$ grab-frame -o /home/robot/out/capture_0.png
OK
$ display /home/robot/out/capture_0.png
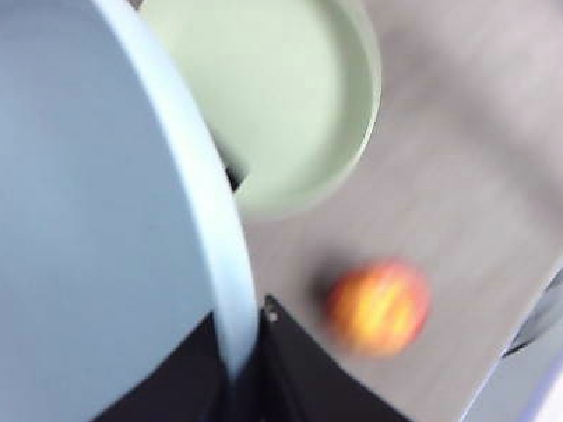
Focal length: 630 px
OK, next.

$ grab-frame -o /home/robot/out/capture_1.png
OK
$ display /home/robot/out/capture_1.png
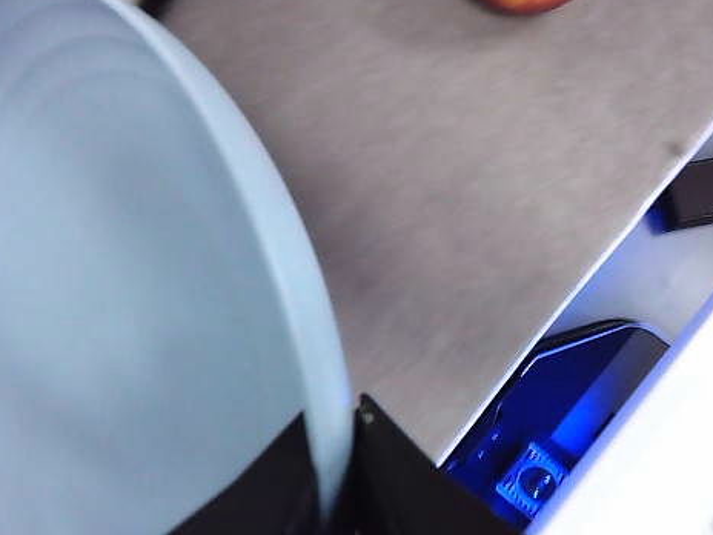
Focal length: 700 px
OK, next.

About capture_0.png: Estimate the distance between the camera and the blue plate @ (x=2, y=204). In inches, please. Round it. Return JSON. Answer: {"value_in": 7}
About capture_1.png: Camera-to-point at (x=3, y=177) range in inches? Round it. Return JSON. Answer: {"value_in": 8}
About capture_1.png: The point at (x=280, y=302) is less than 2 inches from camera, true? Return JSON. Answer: {"value": false}
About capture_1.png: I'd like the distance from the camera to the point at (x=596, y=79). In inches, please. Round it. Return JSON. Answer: {"value_in": 14}
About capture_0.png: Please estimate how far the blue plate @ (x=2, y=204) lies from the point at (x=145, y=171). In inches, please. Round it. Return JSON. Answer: {"value_in": 3}
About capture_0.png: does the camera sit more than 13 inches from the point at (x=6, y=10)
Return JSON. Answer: {"value": false}
